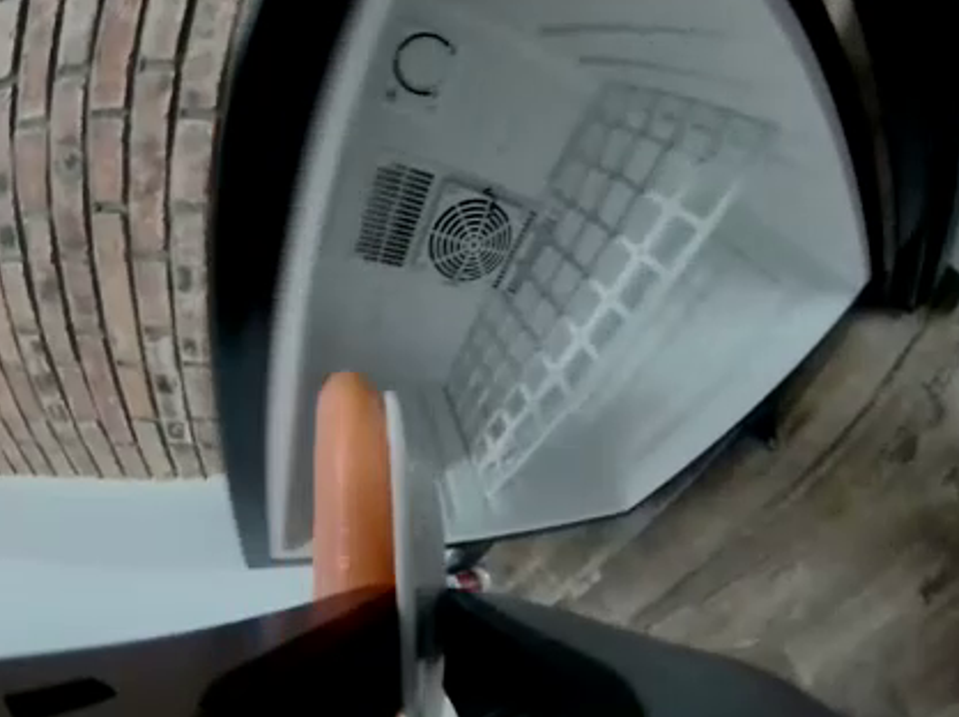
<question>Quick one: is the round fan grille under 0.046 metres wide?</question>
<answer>No</answer>
